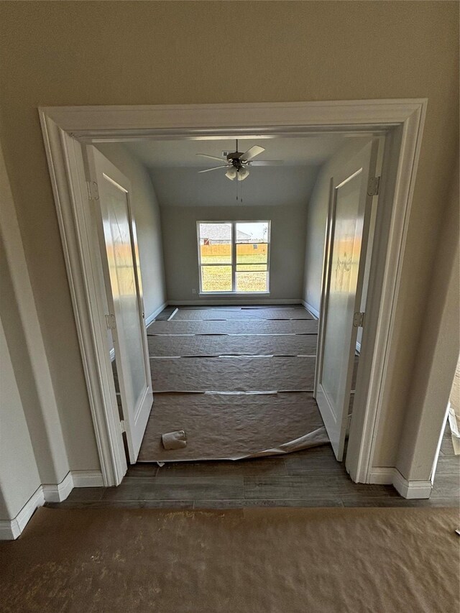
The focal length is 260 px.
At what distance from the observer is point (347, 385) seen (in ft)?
5.28

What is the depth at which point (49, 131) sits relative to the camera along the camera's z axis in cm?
114

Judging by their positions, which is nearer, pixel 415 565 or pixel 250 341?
pixel 415 565

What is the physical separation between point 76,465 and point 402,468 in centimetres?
197

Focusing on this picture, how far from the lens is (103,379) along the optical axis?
1.46 m

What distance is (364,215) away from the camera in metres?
1.37

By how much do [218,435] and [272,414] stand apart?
0.53 metres

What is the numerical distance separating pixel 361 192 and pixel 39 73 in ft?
5.23

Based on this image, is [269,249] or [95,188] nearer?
[95,188]

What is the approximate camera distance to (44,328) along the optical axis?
1.38 metres

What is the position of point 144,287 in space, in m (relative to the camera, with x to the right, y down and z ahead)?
(-1.62, -0.35, 4.85)

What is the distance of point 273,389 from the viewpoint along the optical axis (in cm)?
265

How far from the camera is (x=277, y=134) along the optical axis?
1.21m

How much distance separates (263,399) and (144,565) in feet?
4.91

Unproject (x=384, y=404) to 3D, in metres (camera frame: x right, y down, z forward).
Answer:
(0.89, 0.57, 1.49)

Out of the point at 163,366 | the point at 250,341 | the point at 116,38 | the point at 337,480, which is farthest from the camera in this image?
the point at 250,341

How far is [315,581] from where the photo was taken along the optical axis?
1.14 meters

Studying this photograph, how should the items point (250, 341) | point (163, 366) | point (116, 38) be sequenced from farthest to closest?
point (250, 341)
point (163, 366)
point (116, 38)

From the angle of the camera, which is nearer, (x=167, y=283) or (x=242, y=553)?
(x=242, y=553)

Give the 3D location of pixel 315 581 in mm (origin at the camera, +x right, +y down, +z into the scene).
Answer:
(378, 1222, 1144)

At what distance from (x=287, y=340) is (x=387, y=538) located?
2785 mm

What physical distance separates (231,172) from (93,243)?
320 centimetres

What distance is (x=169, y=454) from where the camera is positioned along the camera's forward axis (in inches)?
73.5
